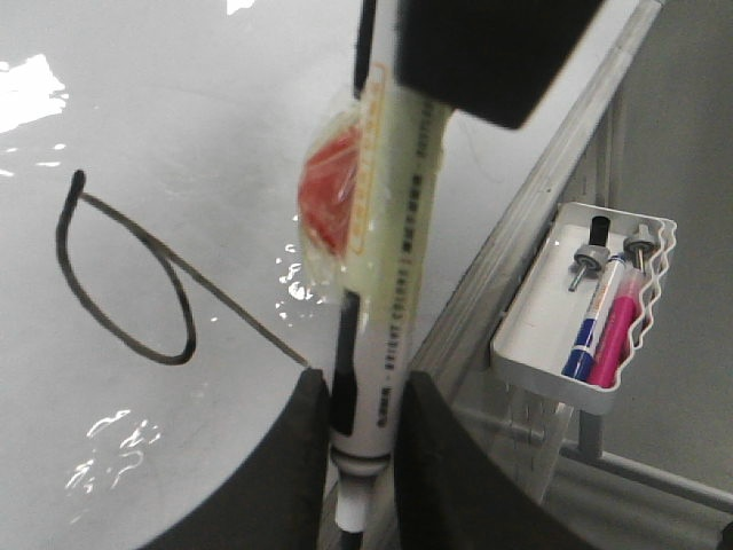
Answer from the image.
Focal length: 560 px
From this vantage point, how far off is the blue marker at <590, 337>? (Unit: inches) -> 16.1
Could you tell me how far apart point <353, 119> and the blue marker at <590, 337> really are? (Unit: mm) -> 353
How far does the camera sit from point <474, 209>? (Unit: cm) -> 26.8
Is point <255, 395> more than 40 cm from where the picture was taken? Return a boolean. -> false
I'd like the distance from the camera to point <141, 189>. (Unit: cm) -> 18.6
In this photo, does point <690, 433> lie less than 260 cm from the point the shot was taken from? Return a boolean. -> true
